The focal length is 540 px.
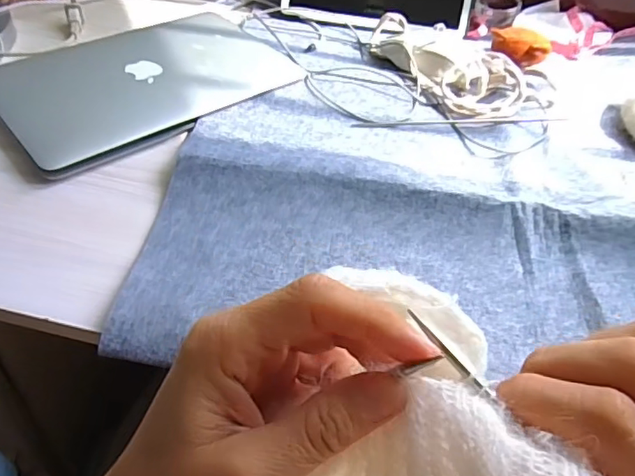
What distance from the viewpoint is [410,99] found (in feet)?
1.989

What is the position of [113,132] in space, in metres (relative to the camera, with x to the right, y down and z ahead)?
(-0.195, -0.100, 0.500)

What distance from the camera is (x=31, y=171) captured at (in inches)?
17.90

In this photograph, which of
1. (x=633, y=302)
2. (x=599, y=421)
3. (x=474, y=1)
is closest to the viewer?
(x=599, y=421)

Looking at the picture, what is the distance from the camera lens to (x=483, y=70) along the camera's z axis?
61.2 cm

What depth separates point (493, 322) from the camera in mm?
408

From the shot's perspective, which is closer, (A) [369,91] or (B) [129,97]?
(B) [129,97]

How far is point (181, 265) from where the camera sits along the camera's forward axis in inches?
15.91

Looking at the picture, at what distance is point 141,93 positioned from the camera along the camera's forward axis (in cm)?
54.0

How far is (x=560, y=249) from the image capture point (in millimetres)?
463

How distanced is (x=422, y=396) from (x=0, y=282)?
1.113 ft

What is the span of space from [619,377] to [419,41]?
53.4 centimetres

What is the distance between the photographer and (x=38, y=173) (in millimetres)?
455

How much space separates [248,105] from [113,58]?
0.522 feet

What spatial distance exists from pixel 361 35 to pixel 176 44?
0.234 metres

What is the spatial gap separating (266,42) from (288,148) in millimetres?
198

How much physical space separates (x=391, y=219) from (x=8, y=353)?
380 mm

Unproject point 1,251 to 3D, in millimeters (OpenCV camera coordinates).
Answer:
(-248, 11, 403)

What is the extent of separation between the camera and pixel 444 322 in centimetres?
34.3

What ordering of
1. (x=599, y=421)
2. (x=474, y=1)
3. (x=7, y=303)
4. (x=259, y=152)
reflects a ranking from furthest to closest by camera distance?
(x=474, y=1), (x=259, y=152), (x=7, y=303), (x=599, y=421)

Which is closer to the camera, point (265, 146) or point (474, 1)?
point (265, 146)

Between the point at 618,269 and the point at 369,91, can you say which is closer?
the point at 618,269

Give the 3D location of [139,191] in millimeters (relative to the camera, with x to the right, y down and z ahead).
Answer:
(-159, -41, 469)
